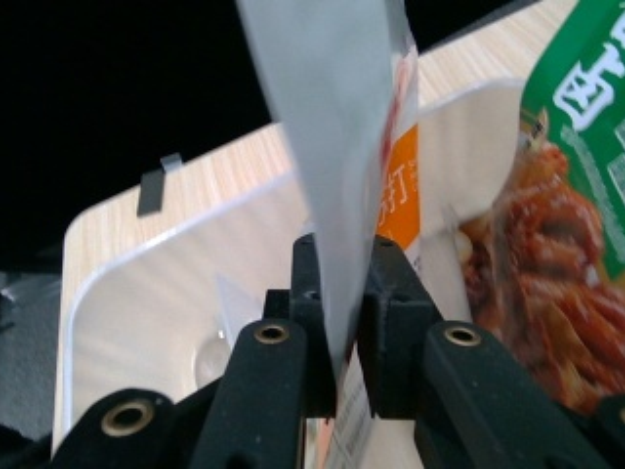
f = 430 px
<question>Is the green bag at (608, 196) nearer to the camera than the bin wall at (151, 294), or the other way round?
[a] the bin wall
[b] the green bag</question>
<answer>[b]</answer>
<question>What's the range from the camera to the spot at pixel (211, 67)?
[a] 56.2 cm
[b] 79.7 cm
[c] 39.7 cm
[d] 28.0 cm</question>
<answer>[b]</answer>
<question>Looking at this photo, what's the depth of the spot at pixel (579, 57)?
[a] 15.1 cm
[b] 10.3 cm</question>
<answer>[a]</answer>
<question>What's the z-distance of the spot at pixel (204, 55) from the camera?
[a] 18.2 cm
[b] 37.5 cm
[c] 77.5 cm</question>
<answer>[c]</answer>
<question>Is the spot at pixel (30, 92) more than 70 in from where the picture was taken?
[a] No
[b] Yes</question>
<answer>[a]</answer>
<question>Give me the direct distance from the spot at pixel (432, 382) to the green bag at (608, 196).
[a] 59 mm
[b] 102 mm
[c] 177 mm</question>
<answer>[b]</answer>
